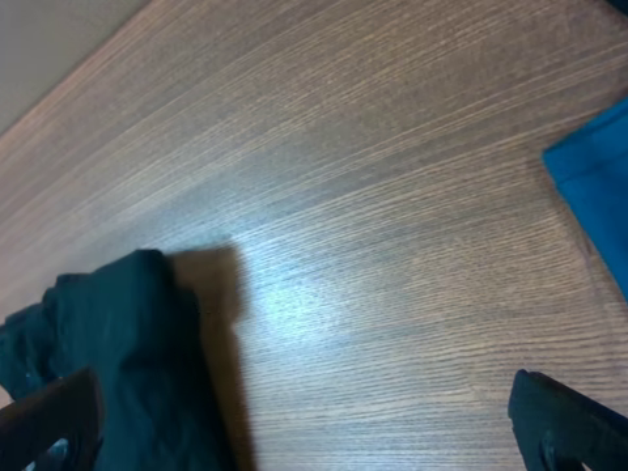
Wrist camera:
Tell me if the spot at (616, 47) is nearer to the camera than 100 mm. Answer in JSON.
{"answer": false}
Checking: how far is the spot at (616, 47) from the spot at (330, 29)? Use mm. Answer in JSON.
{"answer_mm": 171}
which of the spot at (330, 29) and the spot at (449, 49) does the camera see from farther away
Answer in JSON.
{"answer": "spot at (330, 29)"}
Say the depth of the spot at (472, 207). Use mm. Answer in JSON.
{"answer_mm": 250}
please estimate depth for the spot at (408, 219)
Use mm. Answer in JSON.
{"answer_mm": 268}
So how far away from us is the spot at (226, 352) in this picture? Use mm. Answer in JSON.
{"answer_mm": 344}
